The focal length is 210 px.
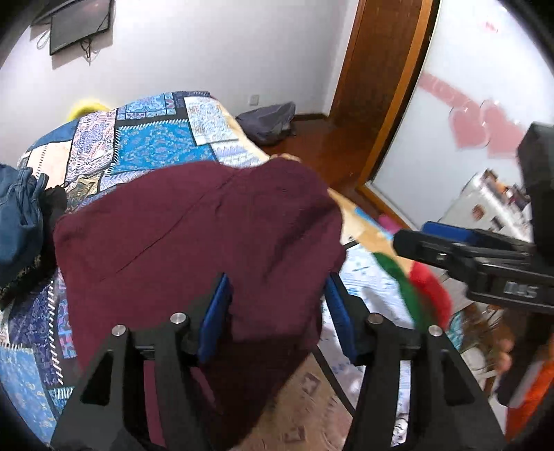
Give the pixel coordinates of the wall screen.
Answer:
(80, 24)

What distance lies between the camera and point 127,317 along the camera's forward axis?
0.387ft

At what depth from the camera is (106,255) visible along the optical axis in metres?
0.15

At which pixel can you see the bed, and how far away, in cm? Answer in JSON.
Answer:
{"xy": [155, 149], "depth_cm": 46.3}

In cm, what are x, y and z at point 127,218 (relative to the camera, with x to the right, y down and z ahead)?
(-14.8, -0.6, 17.2)

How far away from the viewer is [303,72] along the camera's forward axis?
152.6cm

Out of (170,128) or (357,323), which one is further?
(170,128)

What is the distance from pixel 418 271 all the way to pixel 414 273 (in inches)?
0.40

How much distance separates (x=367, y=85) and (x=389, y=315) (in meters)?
1.94

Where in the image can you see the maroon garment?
(207, 236)

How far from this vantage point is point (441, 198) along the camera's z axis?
84.4 cm

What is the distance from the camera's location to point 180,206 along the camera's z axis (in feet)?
0.61

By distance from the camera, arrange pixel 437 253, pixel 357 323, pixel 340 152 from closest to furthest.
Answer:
pixel 357 323, pixel 437 253, pixel 340 152

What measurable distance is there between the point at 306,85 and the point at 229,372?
2095 millimetres

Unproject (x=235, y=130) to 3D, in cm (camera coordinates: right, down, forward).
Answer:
(-12.6, -28.4, 59.3)

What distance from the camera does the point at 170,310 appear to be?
128 millimetres

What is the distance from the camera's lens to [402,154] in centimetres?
96.1

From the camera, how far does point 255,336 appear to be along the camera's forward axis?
0.363 ft

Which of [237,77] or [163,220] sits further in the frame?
[237,77]

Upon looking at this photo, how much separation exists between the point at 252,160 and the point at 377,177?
0.96 m
